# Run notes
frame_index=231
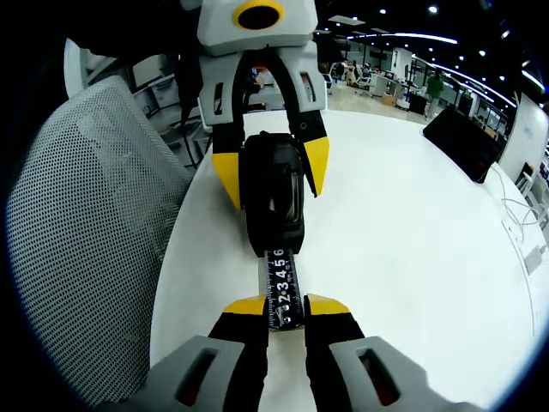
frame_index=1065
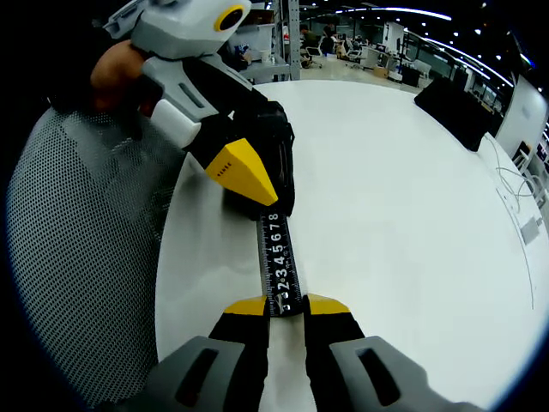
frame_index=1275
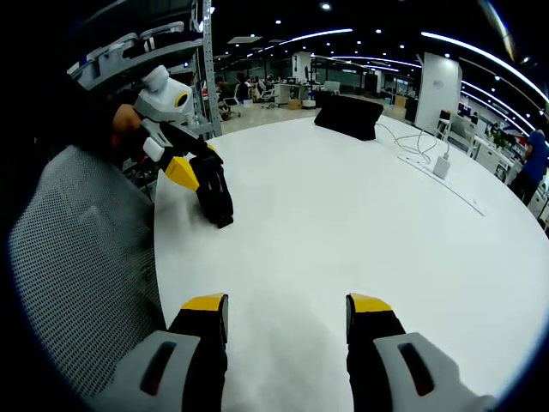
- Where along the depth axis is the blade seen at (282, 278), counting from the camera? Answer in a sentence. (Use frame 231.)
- As far as I can tell, the blade seen at (282, 278) is 124 mm from the camera.
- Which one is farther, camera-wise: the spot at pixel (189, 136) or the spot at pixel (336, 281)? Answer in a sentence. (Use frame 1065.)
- Of the spot at pixel (189, 136) and the spot at pixel (336, 281), the one with the larger depth is the spot at pixel (336, 281).
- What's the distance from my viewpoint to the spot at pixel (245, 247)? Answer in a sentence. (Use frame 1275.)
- Looking through the camera, the spot at pixel (245, 247) is about 220 mm away.
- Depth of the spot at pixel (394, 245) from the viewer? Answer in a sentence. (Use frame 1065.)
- The depth at the spot at pixel (394, 245) is 142 mm.
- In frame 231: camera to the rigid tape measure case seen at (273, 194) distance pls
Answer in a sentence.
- Along the camera's viewing axis, the rigid tape measure case seen at (273, 194) is 123 mm out.
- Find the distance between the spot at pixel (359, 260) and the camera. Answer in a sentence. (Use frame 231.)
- Along the camera's viewing axis, the spot at pixel (359, 260) is 151 mm out.
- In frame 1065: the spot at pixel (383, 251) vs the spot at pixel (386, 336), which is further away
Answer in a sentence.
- Comparing the spot at pixel (383, 251) with the spot at pixel (386, 336), the object at greater depth is the spot at pixel (383, 251).
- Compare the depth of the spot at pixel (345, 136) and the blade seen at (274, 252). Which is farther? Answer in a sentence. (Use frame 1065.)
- Of the spot at pixel (345, 136) and the blade seen at (274, 252), the camera is farther from the spot at pixel (345, 136).
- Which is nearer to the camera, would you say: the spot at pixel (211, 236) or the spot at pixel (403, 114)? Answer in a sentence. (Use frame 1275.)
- When the spot at pixel (211, 236) and the spot at pixel (403, 114) are compared by distance to the camera, the closer is the spot at pixel (211, 236).
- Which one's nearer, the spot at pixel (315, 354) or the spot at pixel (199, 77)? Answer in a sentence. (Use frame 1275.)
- Depth-wise, of the spot at pixel (315, 354) and the spot at pixel (199, 77), the nearer is the spot at pixel (315, 354).
